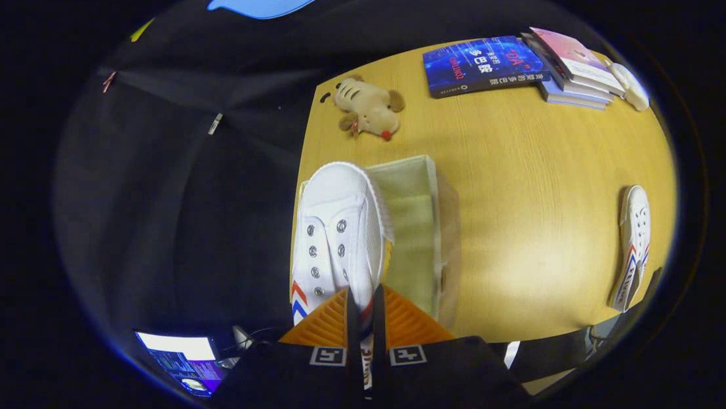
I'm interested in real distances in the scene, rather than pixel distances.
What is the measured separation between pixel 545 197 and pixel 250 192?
0.99m

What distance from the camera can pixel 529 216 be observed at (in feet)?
0.88

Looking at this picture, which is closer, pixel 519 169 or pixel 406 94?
pixel 519 169

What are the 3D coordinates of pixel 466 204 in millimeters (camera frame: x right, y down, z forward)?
(176, 0, 337)

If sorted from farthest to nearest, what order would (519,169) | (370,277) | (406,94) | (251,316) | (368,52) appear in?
(251,316) > (368,52) > (406,94) > (519,169) > (370,277)

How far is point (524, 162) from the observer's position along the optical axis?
11.20 inches

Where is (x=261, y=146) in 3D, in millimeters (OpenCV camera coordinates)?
(-476, -312, 893)

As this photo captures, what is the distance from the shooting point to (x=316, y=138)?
613 mm

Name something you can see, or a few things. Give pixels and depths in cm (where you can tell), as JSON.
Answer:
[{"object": "open storage box", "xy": [431, 222]}, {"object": "blue book", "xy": [483, 65], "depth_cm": 29.4}, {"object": "plush toy", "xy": [370, 107], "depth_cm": 42.6}, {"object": "white canvas shoe", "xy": [339, 229]}]

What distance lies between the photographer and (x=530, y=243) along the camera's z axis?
25.9 cm

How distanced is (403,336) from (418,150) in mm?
394

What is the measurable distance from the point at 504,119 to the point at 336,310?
1.418 feet

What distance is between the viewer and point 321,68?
660mm

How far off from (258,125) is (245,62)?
38.2 cm

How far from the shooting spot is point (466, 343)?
0.204 feet

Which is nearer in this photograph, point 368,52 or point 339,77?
point 368,52

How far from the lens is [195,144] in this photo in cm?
65.1

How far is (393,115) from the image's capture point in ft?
1.39
